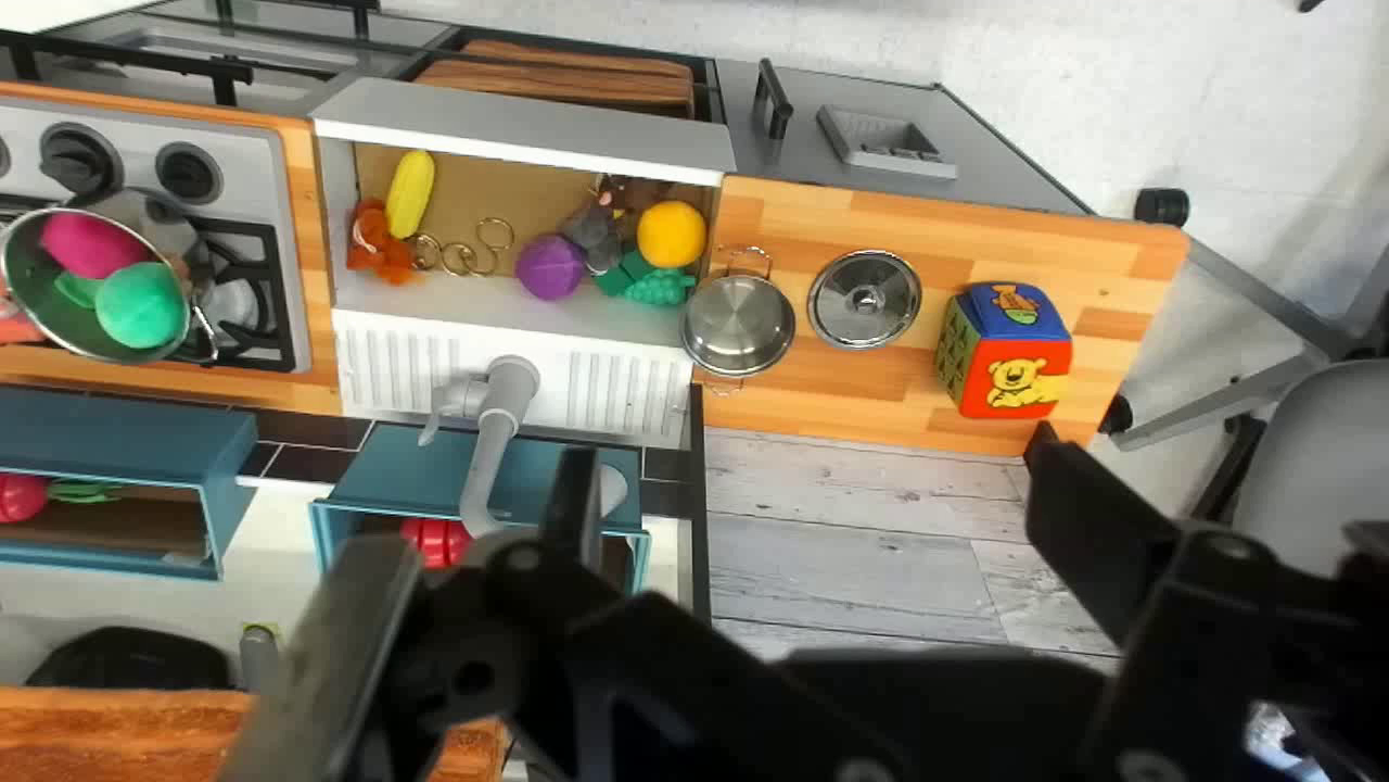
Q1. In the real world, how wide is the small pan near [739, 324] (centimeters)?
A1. About 9.8 cm across.

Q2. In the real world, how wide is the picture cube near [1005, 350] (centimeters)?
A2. About 11.3 cm across.

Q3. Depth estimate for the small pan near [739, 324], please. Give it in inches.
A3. It's roughly 26.8 in from the lens.

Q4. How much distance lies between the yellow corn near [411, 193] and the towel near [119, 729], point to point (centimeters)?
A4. About 46.8 cm.

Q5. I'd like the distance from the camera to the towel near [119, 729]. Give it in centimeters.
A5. Around 42.4 cm.

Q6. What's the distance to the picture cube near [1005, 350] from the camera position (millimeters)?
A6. I'd say 622 mm.

